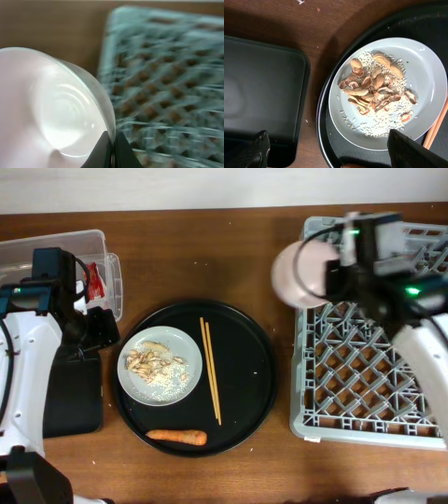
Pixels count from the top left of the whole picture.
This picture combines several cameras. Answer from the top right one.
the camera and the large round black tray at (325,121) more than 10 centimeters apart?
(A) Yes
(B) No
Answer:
A
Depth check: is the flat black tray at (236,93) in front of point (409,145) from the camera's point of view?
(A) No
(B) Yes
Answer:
A
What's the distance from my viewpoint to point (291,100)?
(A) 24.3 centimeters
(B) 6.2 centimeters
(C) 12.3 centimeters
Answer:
A
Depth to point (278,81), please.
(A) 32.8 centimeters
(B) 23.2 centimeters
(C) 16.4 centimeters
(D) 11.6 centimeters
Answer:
B
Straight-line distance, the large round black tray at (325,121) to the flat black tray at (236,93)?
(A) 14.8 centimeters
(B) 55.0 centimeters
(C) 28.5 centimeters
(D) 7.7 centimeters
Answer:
A
